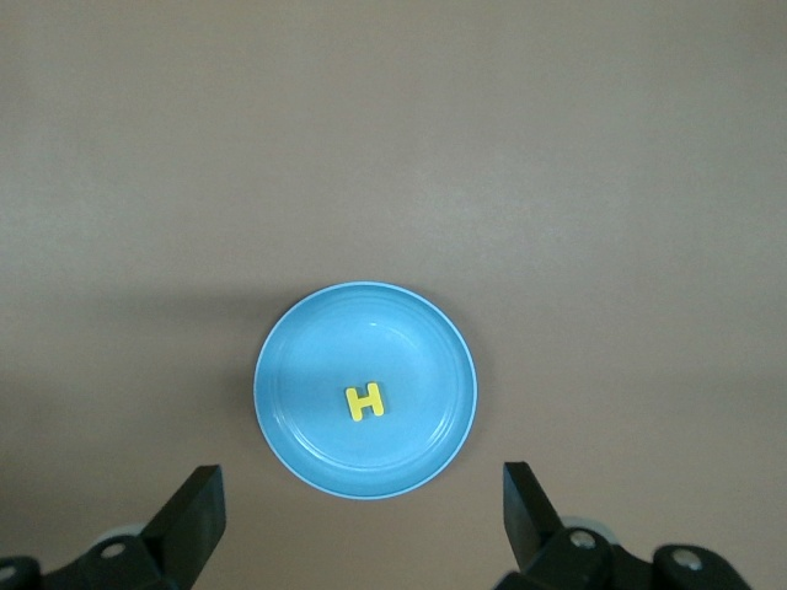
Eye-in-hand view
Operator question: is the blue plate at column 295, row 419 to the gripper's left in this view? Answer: yep
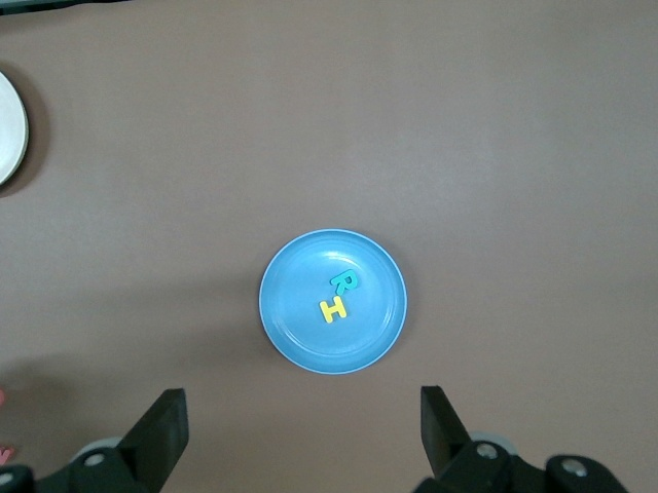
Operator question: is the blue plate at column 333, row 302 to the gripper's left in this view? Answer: nope
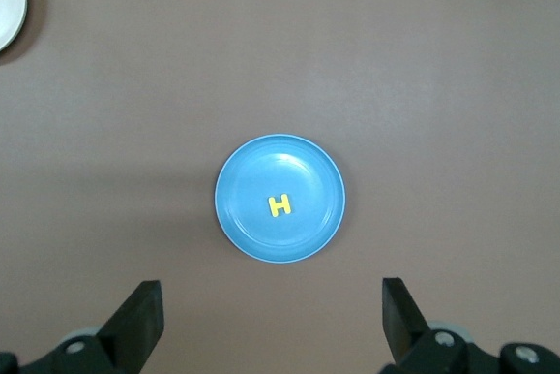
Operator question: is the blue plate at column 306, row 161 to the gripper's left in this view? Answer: nope
